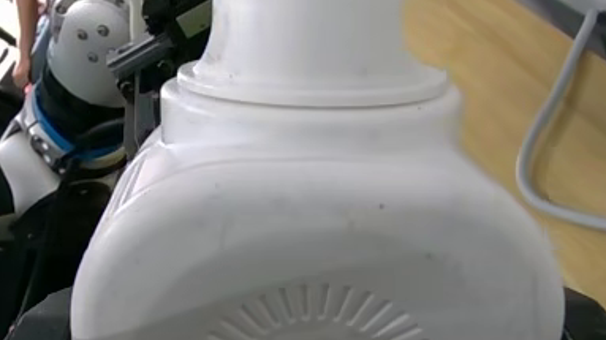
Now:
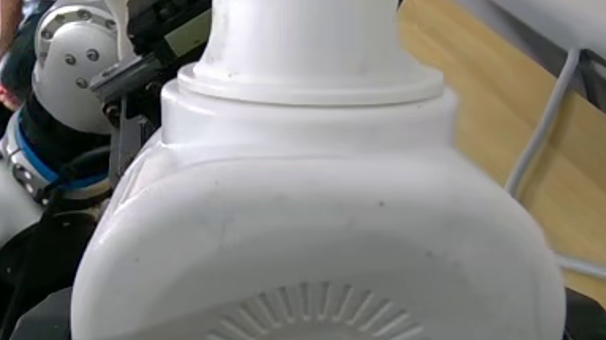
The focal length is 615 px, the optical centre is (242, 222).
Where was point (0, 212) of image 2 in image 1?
[20, 181]
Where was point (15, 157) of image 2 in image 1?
[32, 129]
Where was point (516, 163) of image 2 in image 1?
[532, 126]
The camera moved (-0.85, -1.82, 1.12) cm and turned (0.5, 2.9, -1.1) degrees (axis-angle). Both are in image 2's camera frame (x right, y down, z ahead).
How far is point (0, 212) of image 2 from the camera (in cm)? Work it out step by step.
Same point in image 1: (20, 181)
Lens distortion: small
Without the rotation = (20, 181) rotated by (-0.5, -2.9, 1.1) degrees = (-15, 181)
Disparity in y = 181 − 212 = -31 px
Pixels from centre = 181 − 222 = -41 px
Depth = (focal length × move down − pixels from centre × move ahead) ÷ disparity = (615 × (-1.82) − (-41) × 1.12) ÷ (-31) = (-1119.3 − (-45.92)) ÷ (-31) = -1073.38 ÷ (-31) = 34.6 cm
